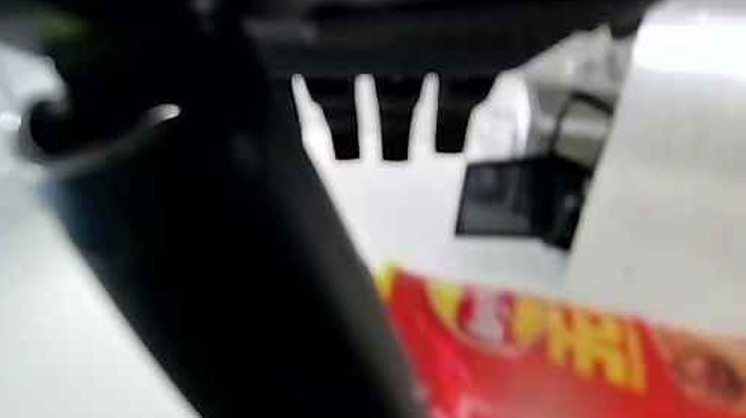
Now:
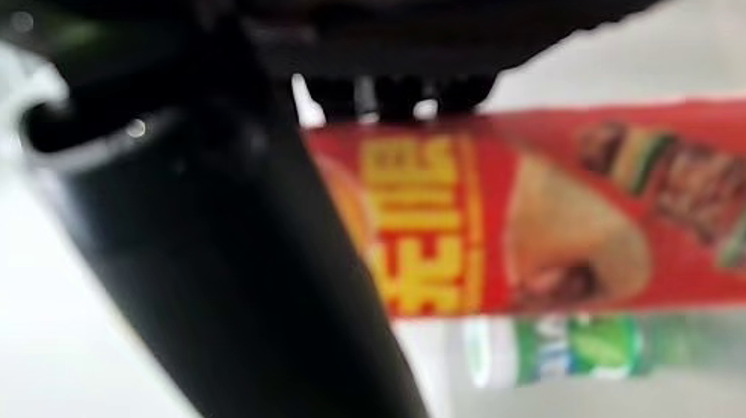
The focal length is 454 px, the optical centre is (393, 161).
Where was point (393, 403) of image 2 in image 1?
on the gripper
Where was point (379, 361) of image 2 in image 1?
on the gripper
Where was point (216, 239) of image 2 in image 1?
on the gripper
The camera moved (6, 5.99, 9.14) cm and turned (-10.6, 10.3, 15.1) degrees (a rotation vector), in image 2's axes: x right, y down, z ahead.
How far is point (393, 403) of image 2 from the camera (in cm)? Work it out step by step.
In image 1: it moves with the camera, so can't triangulate
Depth ~ 6.8 cm
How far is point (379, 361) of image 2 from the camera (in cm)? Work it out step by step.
In image 1: it moves with the camera, so can't triangulate
Depth ~ 6.7 cm
